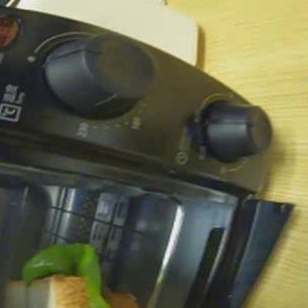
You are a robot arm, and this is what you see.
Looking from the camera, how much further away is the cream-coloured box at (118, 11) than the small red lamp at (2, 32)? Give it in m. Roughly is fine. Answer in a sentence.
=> Relative to the small red lamp at (2, 32), the cream-coloured box at (118, 11) is further back by 0.13m.
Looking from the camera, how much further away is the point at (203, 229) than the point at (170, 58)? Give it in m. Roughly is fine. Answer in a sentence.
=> Relative to the point at (170, 58), the point at (203, 229) is further back by 0.04m.
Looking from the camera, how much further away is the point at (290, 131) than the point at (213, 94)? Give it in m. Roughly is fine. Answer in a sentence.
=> Relative to the point at (213, 94), the point at (290, 131) is further back by 0.04m.
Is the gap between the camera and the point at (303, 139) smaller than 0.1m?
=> No
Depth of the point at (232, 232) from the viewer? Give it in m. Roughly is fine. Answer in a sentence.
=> In this image, the depth of the point at (232, 232) is roughly 0.18m.
